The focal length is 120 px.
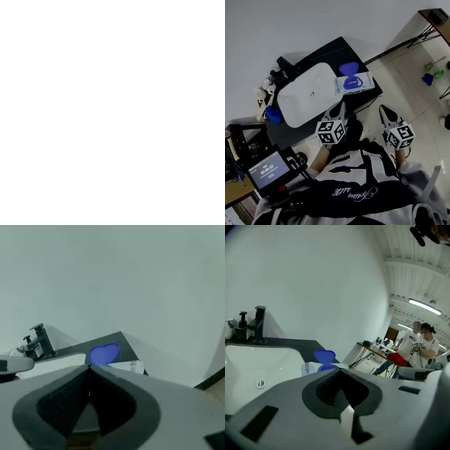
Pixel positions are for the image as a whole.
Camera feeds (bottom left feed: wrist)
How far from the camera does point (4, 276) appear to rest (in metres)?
0.47

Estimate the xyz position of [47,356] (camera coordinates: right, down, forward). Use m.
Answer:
(-0.339, 0.113, 0.594)

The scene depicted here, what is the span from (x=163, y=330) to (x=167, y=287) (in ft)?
0.81

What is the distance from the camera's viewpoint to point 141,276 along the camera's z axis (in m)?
0.59

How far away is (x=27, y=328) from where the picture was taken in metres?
0.59

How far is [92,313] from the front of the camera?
2.031ft

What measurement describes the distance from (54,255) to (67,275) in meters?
0.13

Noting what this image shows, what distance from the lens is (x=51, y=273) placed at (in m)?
0.51

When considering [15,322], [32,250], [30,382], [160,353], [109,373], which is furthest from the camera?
[160,353]

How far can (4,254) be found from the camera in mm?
418

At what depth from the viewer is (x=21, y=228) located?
15.00 inches

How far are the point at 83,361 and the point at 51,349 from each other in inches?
8.92

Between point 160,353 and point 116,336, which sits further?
point 160,353

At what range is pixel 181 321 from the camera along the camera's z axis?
0.71 m

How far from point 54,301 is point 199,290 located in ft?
2.84

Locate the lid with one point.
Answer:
(105,353)

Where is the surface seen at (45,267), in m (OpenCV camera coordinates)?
(-0.347, -0.359, 0.496)

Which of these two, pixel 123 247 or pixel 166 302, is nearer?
pixel 123 247
